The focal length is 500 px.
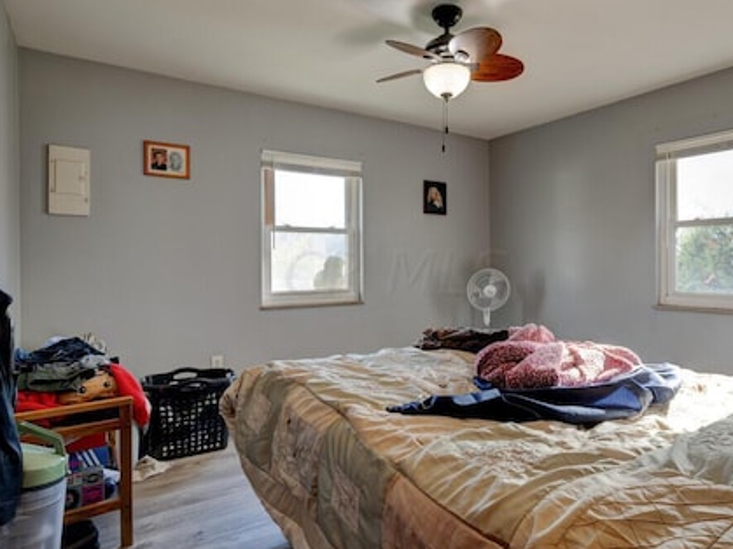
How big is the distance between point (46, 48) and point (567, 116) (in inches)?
144

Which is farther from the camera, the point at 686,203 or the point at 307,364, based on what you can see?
the point at 686,203

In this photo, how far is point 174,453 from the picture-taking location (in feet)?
9.80

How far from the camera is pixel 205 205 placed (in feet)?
11.4

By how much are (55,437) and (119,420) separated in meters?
0.39

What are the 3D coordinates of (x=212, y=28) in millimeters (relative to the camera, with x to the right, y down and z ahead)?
(-804, -1299, 2666)

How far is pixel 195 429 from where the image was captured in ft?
9.95

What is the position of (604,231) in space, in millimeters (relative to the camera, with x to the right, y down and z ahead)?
(1860, -334, 3749)

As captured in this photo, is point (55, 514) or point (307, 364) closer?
point (55, 514)

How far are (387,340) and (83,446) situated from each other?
237 centimetres

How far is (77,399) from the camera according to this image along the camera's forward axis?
206cm

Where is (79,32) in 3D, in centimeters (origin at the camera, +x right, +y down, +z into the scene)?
(-153, -130, 275)

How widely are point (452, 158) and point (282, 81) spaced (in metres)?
1.86

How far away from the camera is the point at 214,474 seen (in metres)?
2.81

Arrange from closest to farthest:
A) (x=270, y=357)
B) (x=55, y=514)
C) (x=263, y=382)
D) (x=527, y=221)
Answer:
(x=55, y=514) < (x=263, y=382) < (x=270, y=357) < (x=527, y=221)

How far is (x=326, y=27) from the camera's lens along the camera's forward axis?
8.55ft

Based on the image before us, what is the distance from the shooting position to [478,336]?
2.53m

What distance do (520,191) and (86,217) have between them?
11.3 ft

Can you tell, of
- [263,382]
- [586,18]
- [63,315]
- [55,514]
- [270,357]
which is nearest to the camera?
[55,514]

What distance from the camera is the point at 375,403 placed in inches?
60.6

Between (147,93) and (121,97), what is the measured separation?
0.16m

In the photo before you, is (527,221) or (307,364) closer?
(307,364)

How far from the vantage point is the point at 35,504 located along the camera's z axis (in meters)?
1.46
